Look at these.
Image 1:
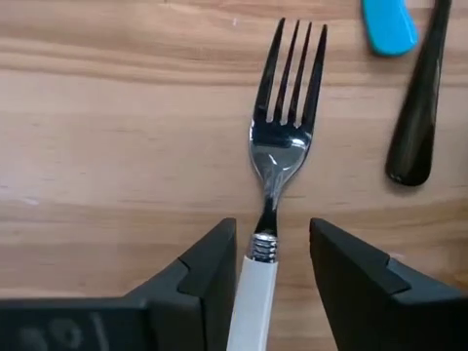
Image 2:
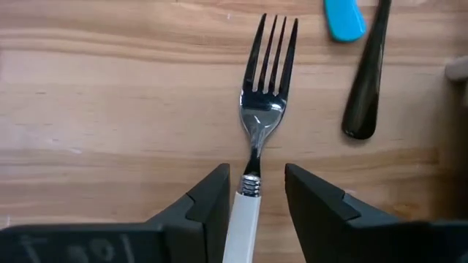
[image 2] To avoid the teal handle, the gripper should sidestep left.
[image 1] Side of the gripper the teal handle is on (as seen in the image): right
